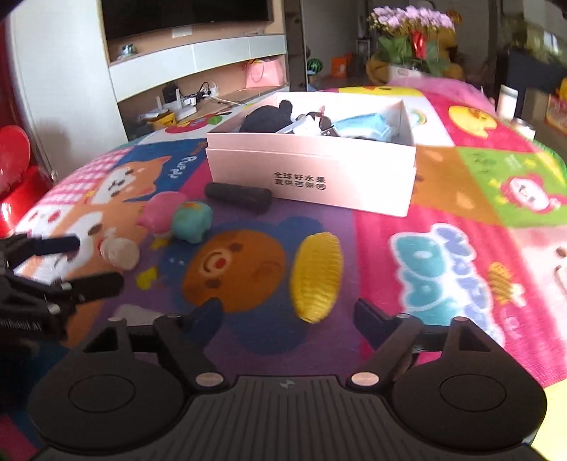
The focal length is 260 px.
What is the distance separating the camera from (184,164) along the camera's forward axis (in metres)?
0.342

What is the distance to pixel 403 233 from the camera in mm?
206

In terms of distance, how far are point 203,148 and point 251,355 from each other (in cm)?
33.5

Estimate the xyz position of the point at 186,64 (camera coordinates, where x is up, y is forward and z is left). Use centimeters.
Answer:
(101.0, 120.6, 58.5)

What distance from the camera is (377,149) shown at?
18.8cm

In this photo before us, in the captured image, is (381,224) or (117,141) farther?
(117,141)

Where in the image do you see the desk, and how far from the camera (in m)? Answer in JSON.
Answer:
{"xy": [443, 213], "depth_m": 0.232}

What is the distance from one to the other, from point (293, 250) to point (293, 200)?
0.065 m

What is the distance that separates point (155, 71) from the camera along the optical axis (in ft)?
3.463

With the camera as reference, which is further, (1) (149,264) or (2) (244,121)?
(2) (244,121)

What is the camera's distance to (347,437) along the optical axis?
0.038 meters

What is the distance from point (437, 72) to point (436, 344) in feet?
3.772

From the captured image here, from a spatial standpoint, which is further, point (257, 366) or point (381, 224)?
point (381, 224)

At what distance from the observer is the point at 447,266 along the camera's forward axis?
178 mm

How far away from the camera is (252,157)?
23.1 cm

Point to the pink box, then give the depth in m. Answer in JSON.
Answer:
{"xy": [312, 177], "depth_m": 0.225}

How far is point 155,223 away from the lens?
0.661ft

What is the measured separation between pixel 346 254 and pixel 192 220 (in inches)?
4.86

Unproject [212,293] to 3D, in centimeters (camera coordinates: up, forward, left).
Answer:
(-3.8, 17.7, 5.2)
